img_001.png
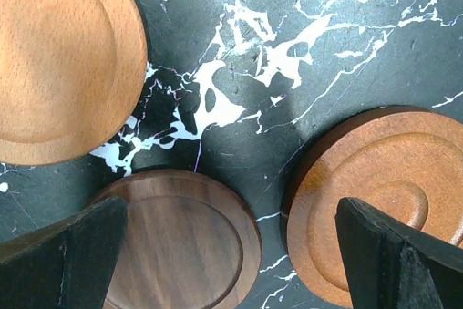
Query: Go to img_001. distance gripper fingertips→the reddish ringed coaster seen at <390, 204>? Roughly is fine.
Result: Something like 3 in.
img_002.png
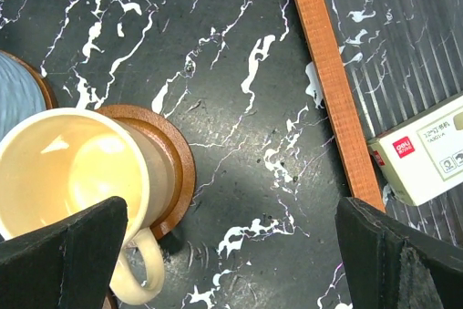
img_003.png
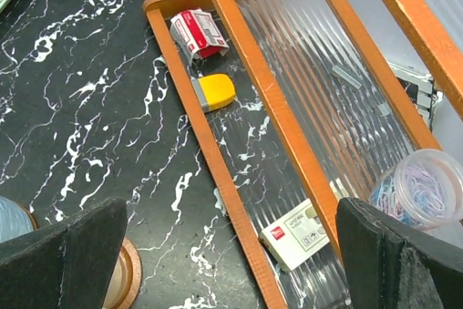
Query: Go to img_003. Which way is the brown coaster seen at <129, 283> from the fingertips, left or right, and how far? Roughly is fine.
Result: Roughly 5 in to the left for the brown coaster seen at <129, 283>.
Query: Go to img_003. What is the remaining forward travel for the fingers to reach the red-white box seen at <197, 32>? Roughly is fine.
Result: 15 in ahead.
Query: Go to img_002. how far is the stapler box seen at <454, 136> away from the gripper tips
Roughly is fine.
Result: Estimated at 7 in.
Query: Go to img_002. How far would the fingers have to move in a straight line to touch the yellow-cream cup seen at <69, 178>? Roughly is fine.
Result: My estimate: 6 in.
